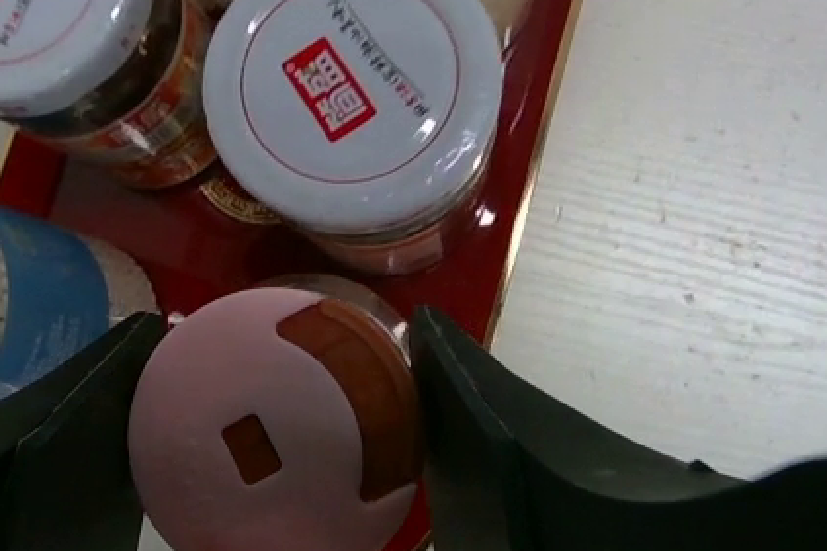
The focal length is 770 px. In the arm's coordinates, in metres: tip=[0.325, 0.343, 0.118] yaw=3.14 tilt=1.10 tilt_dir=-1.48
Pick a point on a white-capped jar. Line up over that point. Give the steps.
White-capped jar: at (354, 73)
Spot straight below the gripper: (286, 327)
Error right in the picture ≈ 0.016 m
Error up in the picture ≈ 0.050 m
Picture right, in the arm's axes = (cos(yaw), sin(yaw)) = (cos(3.14), sin(3.14)) = (-1.000, 0.002)
Picture up, in the arm's axes = (-sin(yaw), cos(yaw)) = (-0.002, -1.000)
Move = error right · picture right + error up · picture up = 0.016 · (-1.000, 0.002) + 0.050 · (-0.002, -1.000) = (-0.016, -0.050) m
Target = tip + move = (0.325, 0.343) + (-0.016, -0.050) = (0.309, 0.293) m
Length of the move = √((-0.016)² + (-0.050)²) = 0.052 m
Lined up already (within 0.02 m)? 0.052 ≥ 0.02, so no
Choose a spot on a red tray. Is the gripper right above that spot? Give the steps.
Red tray: at (202, 254)
Spot straight below the gripper: (286, 327)
Error right in the picture ≈ -0.049 m
Error up in the picture ≈ 0.034 m
Picture right, in the arm's axes = (cos(yaw), sin(yaw)) = (cos(3.14), sin(3.14)) = (-1.000, 0.002)
Picture up, in the arm's axes = (-sin(yaw), cos(yaw)) = (-0.002, -1.000)
Move = error right · picture right + error up · picture up = -0.049 · (-1.000, 0.002) + 0.034 · (-0.002, -1.000) = (0.049, -0.034) m
Target = tip + move = (0.325, 0.343) + (0.049, -0.034) = (0.374, 0.309) m
Length of the move = √(0.049² + (-0.034)²) = 0.060 m
Lined up (within 0.02 m)? 0.060 ≥ 0.02, so no
